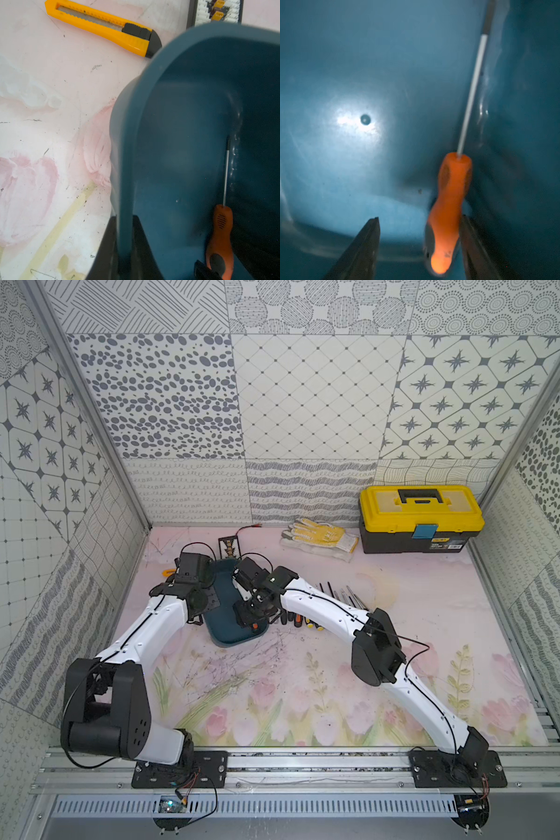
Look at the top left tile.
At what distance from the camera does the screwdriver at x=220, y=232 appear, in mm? 187 mm
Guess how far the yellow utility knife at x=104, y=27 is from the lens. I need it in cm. 19.2 cm
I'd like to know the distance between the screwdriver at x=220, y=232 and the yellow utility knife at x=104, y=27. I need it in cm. 26.6 cm
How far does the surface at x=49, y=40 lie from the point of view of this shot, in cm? 19.3 cm
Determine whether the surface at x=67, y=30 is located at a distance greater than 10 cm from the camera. Yes
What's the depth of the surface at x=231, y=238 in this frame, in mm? 191 mm
